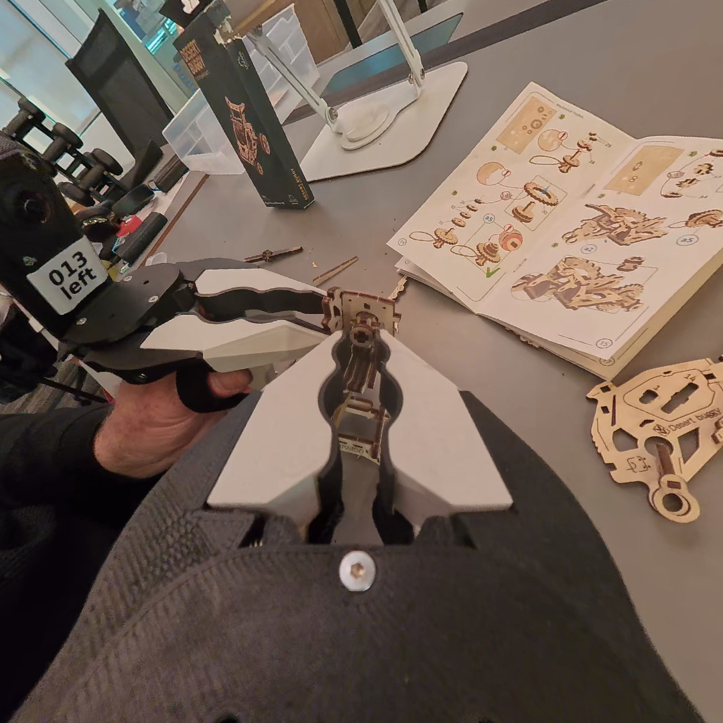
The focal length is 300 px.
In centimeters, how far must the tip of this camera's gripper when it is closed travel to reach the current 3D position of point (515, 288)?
11.8

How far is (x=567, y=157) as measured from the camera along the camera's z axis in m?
0.220

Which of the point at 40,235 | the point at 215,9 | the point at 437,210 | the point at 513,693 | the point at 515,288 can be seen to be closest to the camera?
the point at 513,693

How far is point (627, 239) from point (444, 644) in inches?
8.99

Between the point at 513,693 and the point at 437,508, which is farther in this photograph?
the point at 437,508

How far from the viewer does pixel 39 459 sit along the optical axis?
0.745 ft

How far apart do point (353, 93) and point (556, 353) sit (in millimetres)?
552

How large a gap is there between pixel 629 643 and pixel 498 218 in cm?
23.6

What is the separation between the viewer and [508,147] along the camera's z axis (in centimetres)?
23.0

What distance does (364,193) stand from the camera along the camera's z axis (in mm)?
353

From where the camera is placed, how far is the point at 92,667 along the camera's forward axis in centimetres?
4.2

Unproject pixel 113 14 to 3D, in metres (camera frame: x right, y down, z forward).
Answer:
(-2.797, -3.914, 3.422)

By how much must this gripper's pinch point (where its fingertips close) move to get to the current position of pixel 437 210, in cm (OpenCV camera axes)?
(5.8, -10.1, 8.1)

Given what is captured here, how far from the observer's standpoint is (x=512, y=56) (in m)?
0.329

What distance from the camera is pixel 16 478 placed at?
22.5cm

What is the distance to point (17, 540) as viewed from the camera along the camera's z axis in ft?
0.644

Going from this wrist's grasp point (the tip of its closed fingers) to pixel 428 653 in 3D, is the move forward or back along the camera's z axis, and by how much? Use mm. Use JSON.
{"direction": "back", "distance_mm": 111}

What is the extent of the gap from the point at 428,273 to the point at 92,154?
1.283 m

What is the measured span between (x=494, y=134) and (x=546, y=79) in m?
0.129

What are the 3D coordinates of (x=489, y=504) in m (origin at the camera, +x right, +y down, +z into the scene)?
(0.027, 0.030, 0.064)

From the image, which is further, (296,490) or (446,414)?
(446,414)

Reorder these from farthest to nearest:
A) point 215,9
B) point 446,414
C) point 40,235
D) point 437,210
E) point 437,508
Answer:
1. point 215,9
2. point 437,210
3. point 40,235
4. point 446,414
5. point 437,508

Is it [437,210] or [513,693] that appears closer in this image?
[513,693]

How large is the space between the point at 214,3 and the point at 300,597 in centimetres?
43.3

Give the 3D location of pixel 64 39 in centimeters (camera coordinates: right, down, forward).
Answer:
(-333.2, -361.6, 340.9)

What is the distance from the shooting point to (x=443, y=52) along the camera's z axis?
40.8cm

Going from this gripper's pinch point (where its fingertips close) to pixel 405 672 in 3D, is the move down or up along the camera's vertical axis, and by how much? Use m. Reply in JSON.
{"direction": "down", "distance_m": 0.056}
